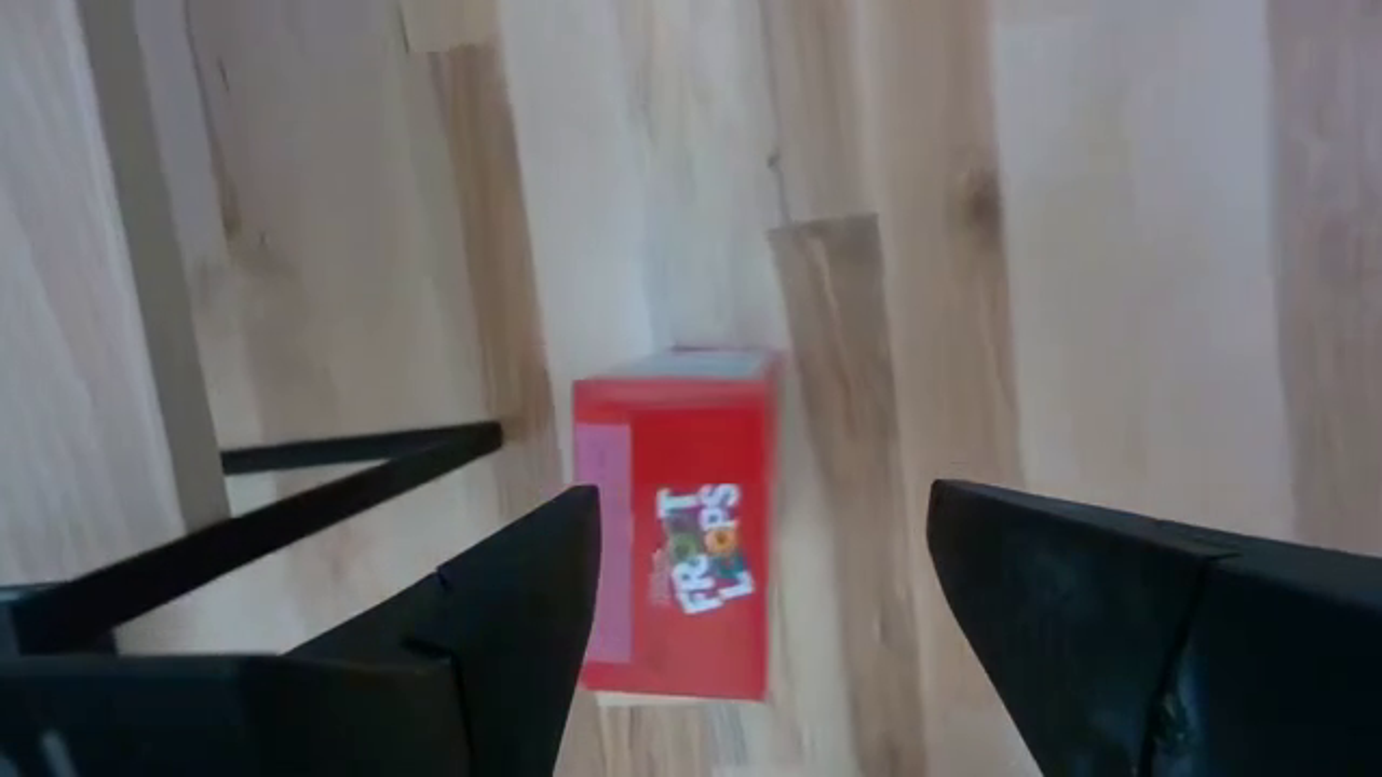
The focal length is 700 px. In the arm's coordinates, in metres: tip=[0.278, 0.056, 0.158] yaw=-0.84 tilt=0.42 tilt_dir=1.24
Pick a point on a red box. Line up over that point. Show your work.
Red box: pixel (674, 413)
Spot straight below the gripper: (786, 486)
Offset right in the image ~ -0.024 m
Offset up in the image ~ 0.016 m
Image right, in the arm's axes = (cos(yaw), sin(yaw)) = (cos(-0.84), sin(-0.84)) = (0.667, -0.745)
Image up, in the arm's axes = (-sin(yaw), cos(yaw)) = (0.745, 0.667)
Move = offset right * image right + offset up * image up = -0.024 * (0.667, -0.745) + 0.016 * (0.745, 0.667) = (-0.004, 0.029) m
New position = tip + move = (0.278, 0.056) + (-0.004, 0.029) = (0.274, 0.085) m
Distance to move = sqrt((-0.004)**2 + 0.029**2) = 0.029 m
Lined up before the move (within 0.02 m)? 0.029 >= 0.02, so no
